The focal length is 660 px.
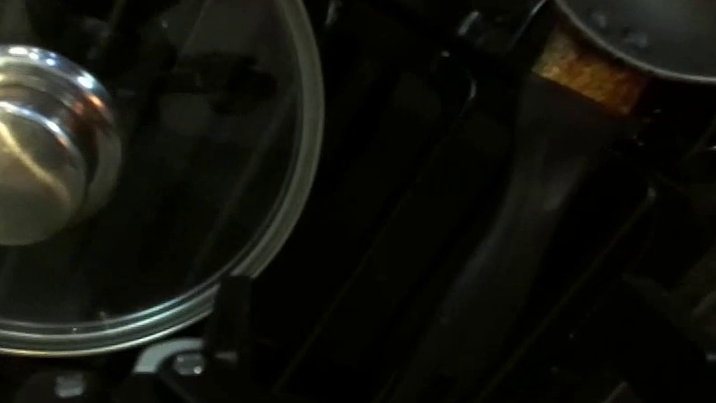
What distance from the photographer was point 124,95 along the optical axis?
237 millimetres

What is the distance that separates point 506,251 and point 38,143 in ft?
0.493

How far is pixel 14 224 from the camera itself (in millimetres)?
184

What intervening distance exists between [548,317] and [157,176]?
0.621 feet

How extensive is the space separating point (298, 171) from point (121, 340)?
0.329 feet

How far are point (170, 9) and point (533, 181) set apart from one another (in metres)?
0.135

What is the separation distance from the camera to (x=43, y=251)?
0.814ft

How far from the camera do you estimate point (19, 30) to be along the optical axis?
222mm

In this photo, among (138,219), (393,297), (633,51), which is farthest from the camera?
(393,297)

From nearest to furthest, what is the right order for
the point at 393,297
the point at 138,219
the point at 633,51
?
the point at 633,51, the point at 138,219, the point at 393,297

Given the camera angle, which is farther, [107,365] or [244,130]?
[107,365]

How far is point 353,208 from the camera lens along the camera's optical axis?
0.289 m

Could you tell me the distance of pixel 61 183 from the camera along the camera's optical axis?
0.182 m

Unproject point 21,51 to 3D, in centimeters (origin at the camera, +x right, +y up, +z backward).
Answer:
(-10.1, 4.5, -19.4)

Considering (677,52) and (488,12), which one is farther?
(488,12)

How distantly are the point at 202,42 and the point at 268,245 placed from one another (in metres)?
0.078

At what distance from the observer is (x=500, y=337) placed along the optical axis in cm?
24.3

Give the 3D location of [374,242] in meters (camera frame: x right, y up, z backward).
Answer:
(0.007, -0.018, -0.282)

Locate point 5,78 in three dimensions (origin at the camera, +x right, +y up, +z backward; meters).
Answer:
(-0.102, 0.036, -0.186)

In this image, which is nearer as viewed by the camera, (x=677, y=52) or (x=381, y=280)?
(x=677, y=52)

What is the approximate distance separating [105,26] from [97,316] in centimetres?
11.5

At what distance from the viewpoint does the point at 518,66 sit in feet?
0.806

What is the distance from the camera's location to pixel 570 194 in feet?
0.740
